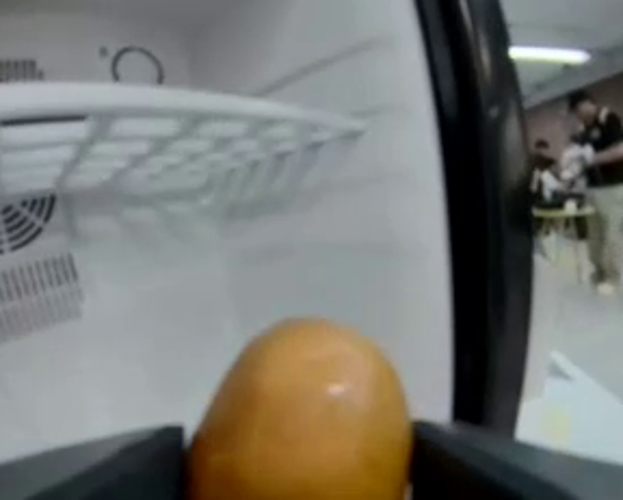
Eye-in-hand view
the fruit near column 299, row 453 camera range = 6 centimeters
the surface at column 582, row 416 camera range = 29 centimeters
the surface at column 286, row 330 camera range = 9 centimeters
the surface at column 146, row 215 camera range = 25 centimeters
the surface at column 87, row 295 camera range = 21 centimeters
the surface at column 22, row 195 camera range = 17 centimeters
